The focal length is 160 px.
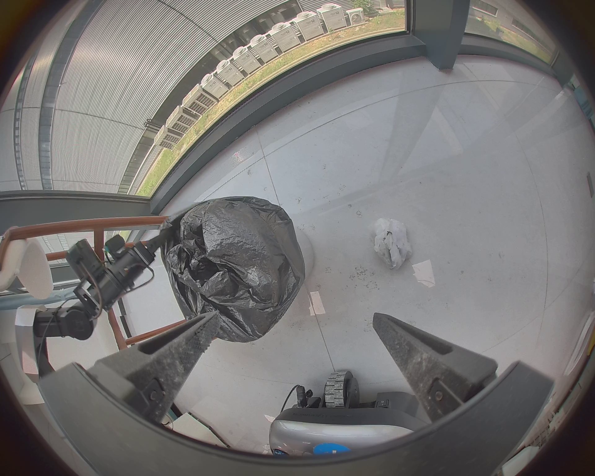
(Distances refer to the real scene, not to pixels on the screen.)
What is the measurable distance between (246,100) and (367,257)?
24.67 inches

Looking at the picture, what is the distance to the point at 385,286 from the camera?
36.2 cm

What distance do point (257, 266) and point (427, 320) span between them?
444 millimetres

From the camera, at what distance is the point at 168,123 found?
396mm

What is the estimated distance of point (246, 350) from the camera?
56.1 centimetres

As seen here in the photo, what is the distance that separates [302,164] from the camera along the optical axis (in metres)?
0.426

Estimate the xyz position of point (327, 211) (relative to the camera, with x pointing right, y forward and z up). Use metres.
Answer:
(0.080, 0.408, 0.070)

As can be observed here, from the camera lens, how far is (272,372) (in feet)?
1.705

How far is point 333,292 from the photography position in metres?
0.414

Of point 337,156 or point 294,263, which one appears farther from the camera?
point 337,156

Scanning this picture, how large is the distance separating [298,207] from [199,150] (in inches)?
18.63

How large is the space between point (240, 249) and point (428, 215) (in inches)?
16.00

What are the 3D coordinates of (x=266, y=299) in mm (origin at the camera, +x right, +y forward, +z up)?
(-40, 200, -79)

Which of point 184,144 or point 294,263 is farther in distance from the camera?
point 184,144

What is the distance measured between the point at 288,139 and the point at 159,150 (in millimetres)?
549

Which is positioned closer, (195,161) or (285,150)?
(285,150)

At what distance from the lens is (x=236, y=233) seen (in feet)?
0.636

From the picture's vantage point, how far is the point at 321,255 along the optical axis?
0.421 metres

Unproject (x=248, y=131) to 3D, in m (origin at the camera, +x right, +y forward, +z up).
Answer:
(-0.172, 0.494, 0.378)

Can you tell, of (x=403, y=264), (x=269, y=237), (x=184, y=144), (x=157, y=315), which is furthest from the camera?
(x=157, y=315)

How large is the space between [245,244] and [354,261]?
289 millimetres

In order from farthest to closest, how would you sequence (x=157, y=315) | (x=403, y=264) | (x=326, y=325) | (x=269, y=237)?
(x=157, y=315) → (x=326, y=325) → (x=403, y=264) → (x=269, y=237)

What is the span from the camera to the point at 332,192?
400 mm
